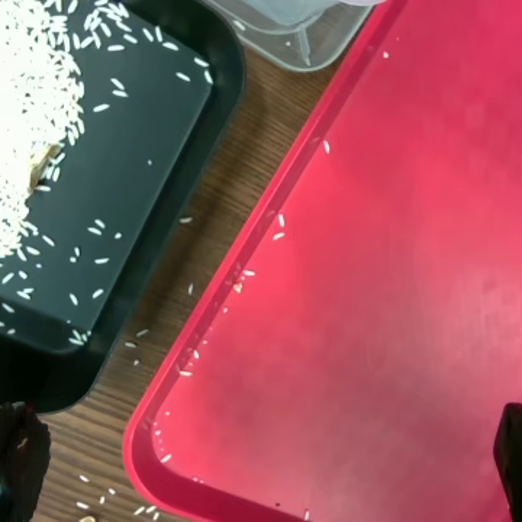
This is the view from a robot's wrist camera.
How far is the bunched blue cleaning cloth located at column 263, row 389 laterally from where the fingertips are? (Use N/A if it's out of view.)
N/A

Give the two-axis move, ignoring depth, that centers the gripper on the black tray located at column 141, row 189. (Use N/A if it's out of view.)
Left 2.5 inches and up 0.2 inches

